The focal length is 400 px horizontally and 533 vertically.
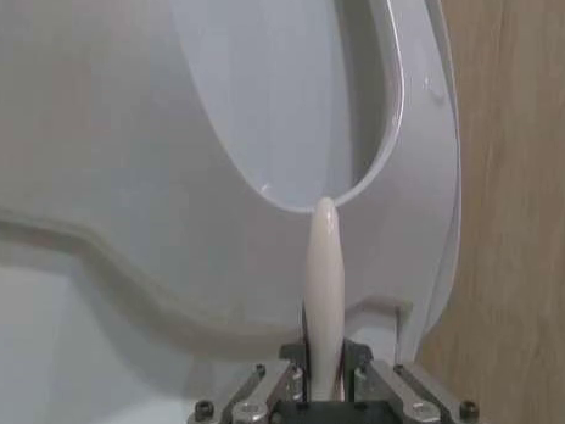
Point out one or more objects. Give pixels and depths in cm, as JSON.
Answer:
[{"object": "handle", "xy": [326, 286], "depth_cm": 18.1}]

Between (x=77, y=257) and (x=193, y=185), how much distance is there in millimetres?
67

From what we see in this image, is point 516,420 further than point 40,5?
Yes

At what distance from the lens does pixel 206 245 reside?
0.801 ft

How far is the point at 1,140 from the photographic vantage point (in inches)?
7.52

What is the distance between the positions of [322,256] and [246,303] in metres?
0.100

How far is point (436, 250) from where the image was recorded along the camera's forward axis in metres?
0.353

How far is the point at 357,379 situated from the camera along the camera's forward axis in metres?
0.162

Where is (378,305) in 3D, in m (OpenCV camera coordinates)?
(0.083, 0.061, 0.338)

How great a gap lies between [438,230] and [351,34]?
0.531ft

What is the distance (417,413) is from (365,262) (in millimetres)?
206

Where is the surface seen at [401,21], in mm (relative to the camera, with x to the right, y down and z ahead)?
(109, -132, 361)

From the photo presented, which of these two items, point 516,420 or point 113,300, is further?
point 516,420

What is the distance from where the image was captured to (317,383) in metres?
0.176

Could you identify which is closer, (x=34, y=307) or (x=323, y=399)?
(x=323, y=399)

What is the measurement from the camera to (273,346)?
11.48 inches

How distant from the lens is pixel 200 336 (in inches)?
10.51

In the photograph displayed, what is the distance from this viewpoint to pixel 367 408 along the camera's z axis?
134 mm
